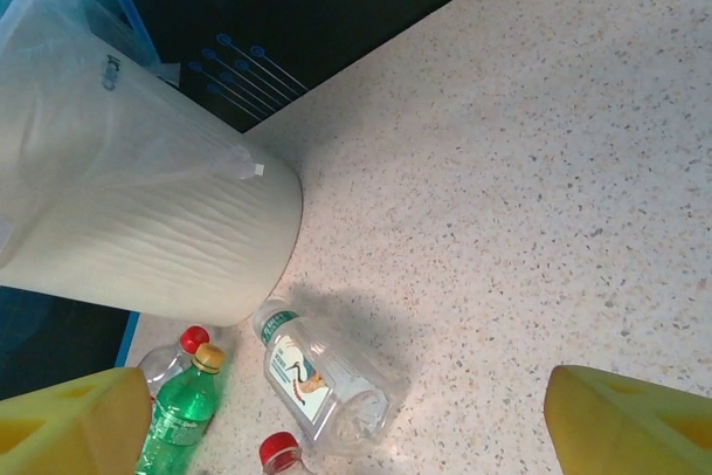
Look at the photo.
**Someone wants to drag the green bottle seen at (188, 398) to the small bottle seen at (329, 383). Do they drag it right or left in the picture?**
right

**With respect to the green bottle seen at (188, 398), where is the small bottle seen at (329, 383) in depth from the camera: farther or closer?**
closer

